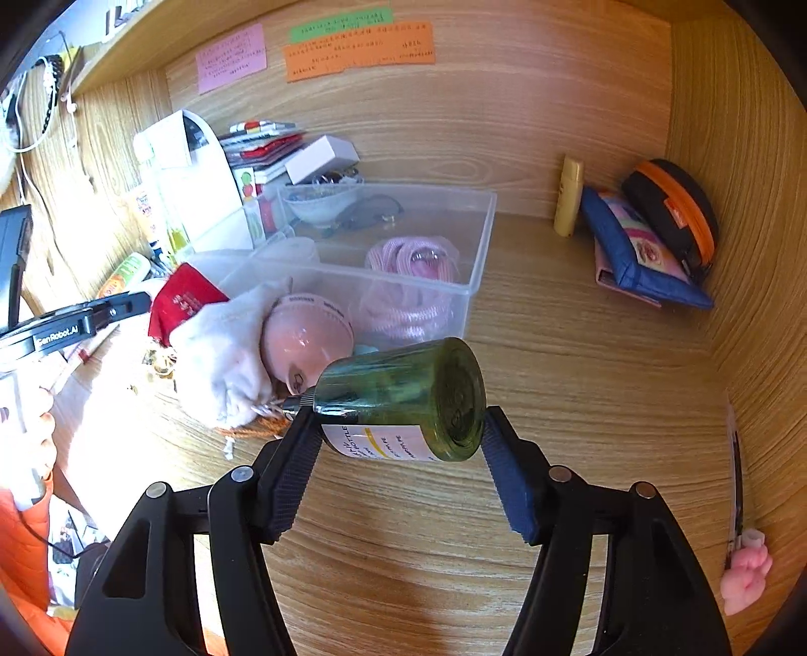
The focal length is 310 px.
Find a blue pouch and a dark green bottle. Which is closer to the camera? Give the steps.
Blue pouch: at (636, 253), depth ≈ 20.9 cm
Dark green bottle: at (404, 399), depth ≈ 9.3 cm
Compare the depths: 9.3 < 20.9
Answer: dark green bottle
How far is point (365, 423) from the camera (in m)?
0.097
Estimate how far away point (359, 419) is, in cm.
9.8
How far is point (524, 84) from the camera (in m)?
0.261
